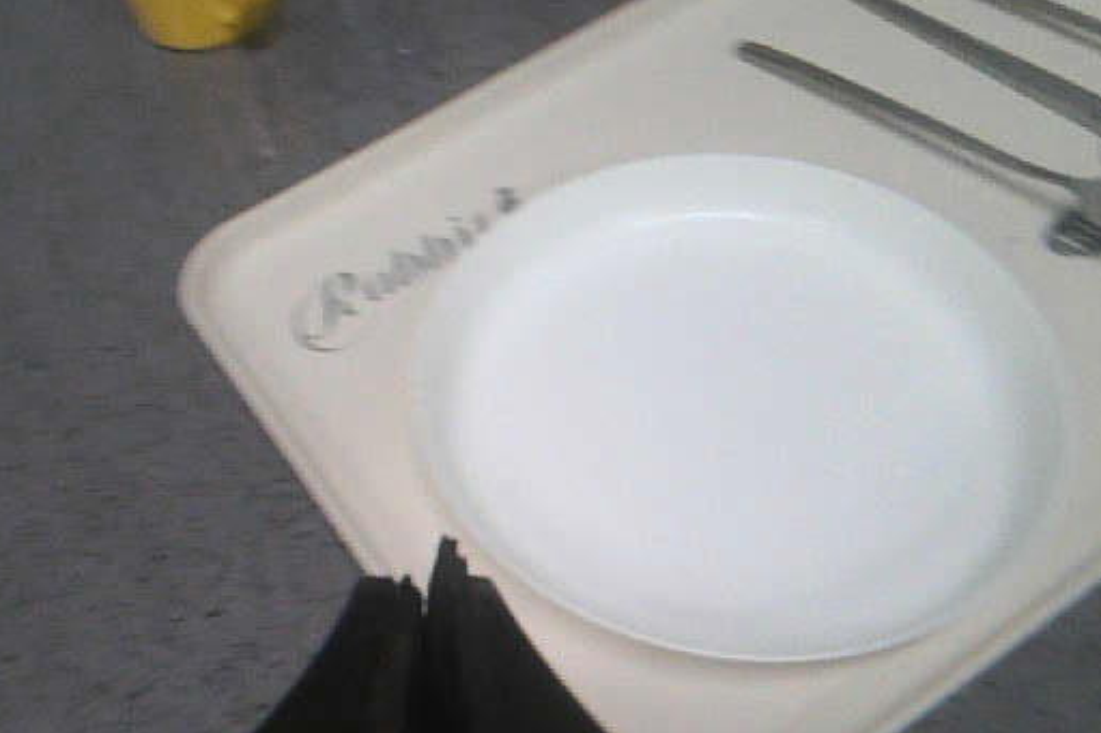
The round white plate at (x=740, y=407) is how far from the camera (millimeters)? Roughly 322 millimeters from the viewpoint.
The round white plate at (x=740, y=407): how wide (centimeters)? I'd estimate 18.1 centimeters.
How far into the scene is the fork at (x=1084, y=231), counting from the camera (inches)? About 13.6 inches.
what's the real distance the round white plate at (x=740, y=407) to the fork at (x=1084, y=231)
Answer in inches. About 5.2 inches, straight-line.
